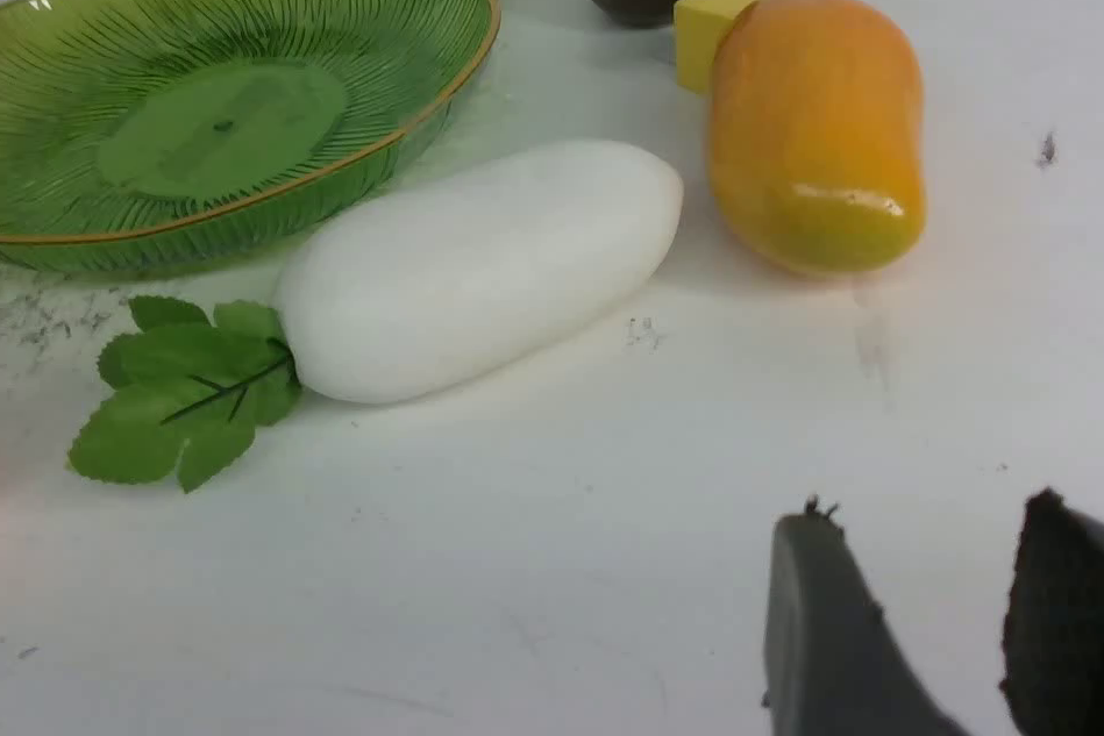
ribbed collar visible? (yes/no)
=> no
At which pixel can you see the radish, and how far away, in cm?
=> (479, 264), 28.1 cm
